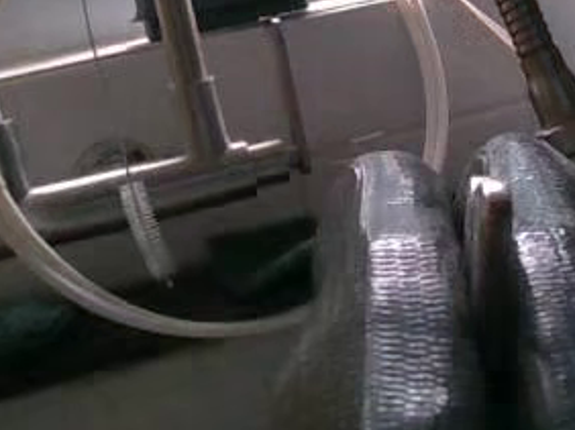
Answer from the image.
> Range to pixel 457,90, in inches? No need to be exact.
Approximately 18 in.
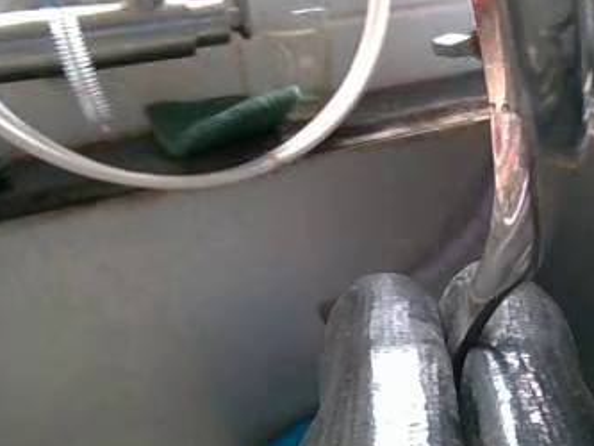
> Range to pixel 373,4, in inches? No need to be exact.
Approximately 16 in.
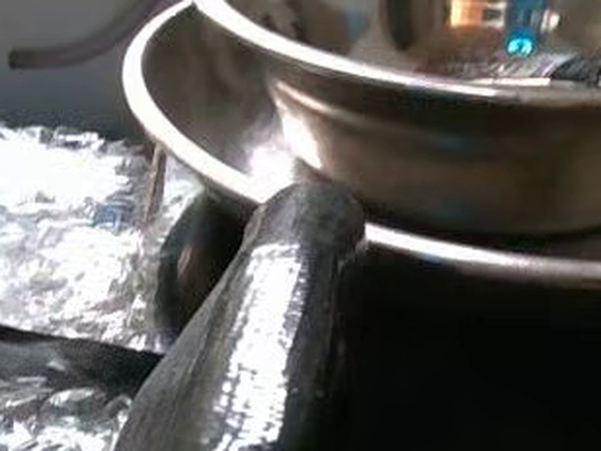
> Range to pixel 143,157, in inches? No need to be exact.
Approximately 7 in.
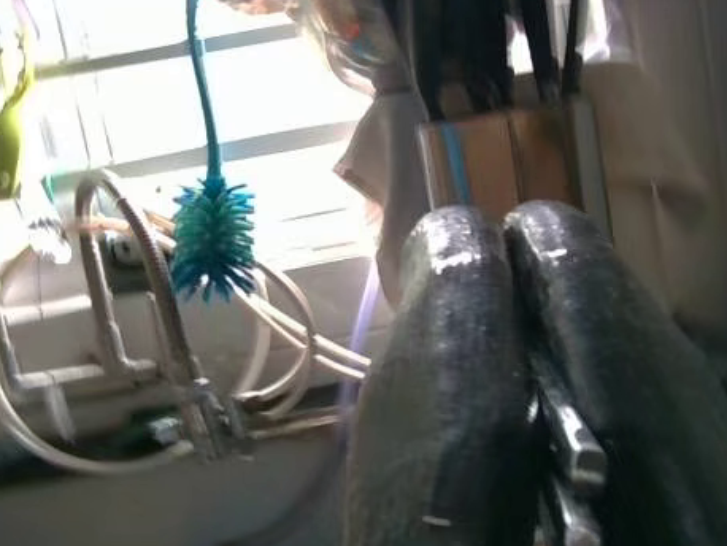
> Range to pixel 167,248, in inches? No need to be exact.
Approximately 18 in.
